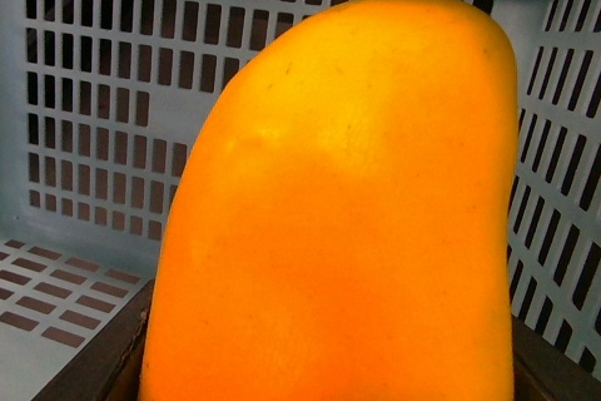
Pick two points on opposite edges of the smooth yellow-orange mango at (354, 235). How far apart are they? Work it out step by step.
Real size ≈ 4.9 cm
Edge pixels: (165, 233), (504, 238)
Size in pixels = √((504 − 165)² + (238 − 233)²) = 339 px
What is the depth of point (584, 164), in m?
0.18
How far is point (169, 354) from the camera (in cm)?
6.9
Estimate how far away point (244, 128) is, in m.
0.07
